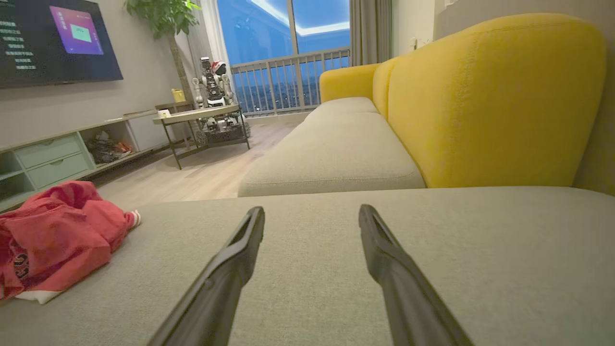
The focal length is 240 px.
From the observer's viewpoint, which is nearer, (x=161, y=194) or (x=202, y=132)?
(x=161, y=194)

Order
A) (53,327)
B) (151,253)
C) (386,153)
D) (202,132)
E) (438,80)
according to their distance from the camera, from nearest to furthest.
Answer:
(53,327), (151,253), (438,80), (386,153), (202,132)

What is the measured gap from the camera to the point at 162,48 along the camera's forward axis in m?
2.824

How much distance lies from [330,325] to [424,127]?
0.575m

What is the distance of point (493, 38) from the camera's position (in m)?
0.426

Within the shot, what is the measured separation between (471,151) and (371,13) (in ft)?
9.562

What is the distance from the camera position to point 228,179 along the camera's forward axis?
1.642 meters

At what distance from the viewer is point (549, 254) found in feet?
0.853

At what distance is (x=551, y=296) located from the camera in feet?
0.699

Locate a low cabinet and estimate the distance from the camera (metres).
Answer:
[58,158], 1.648 metres

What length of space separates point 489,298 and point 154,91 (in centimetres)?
332.0

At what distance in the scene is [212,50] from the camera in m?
3.296

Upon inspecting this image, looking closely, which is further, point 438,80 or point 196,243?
point 438,80

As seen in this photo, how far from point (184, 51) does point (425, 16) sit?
288.1 centimetres

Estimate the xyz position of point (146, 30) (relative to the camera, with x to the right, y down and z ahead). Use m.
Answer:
(-1.816, -1.585, 2.622)

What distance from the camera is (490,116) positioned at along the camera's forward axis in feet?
1.506

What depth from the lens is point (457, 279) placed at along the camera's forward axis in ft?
0.802

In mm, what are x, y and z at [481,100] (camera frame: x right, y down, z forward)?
(336, -137, 455)
